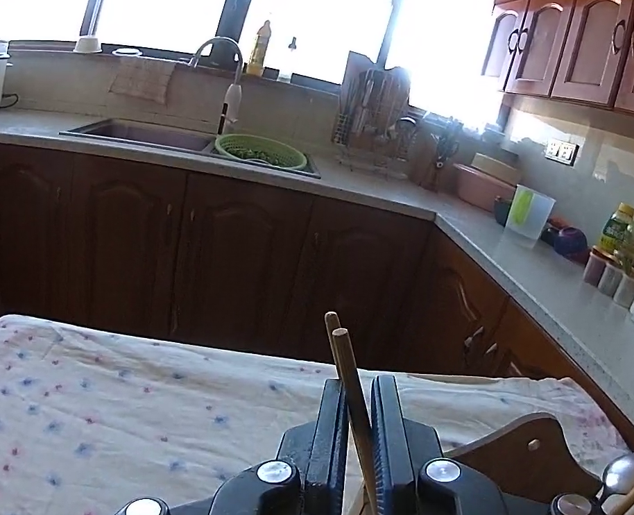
I want to know how far the dark wooden board located at (528, 452) is from the camera. [inches] Answer in JSON. -> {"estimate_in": 6.6}
Does the green colander located at (257, 150) lie beyond 30 in of the camera? Answer in JSON. -> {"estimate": true}
please estimate depth for the spoon located at (628, 469)
[inches] Answer in JSON. -> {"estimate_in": 6.8}
Is the camera more than 16 in away from the cloth-covered table located at (63, 438)? Answer in JSON. -> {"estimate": false}
Range to the spot at pixel (223, 255)? [inches] Answer in JSON. -> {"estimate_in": 48.1}
What distance separates the spot at pixel (406, 114) from the camera? [inches] Answer in JSON. -> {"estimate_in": 58.5}
